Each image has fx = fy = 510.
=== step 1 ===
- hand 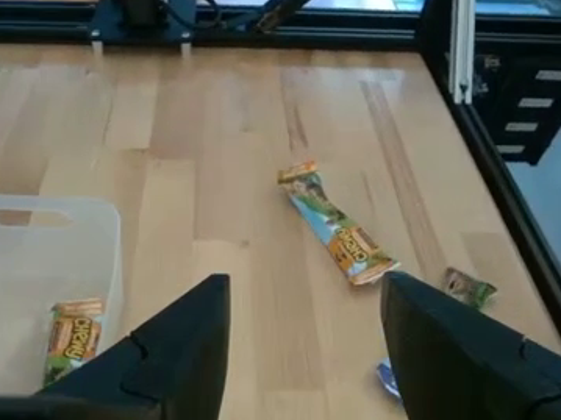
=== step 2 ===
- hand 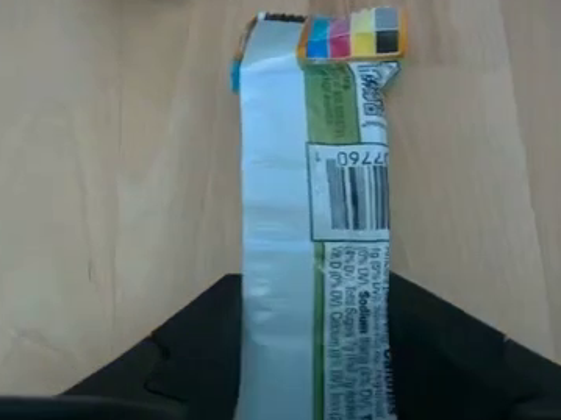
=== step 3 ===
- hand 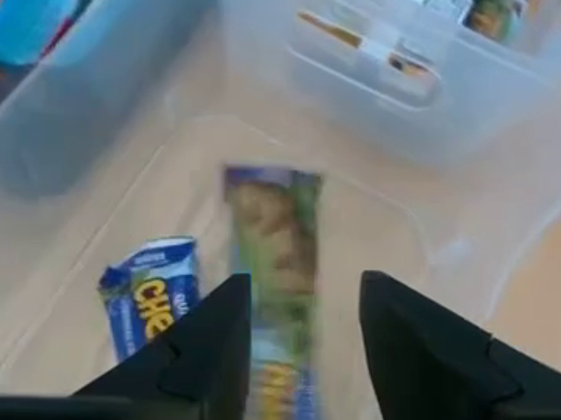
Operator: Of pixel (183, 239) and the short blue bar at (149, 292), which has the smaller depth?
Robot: short blue bar at (149, 292)
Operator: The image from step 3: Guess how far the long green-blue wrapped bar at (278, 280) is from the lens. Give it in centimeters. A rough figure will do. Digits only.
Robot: 19
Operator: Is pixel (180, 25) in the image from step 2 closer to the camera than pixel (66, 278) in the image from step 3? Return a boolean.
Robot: True
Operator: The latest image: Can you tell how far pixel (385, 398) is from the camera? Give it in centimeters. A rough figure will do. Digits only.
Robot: 9
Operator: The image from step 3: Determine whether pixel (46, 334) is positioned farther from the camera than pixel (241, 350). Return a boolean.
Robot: True
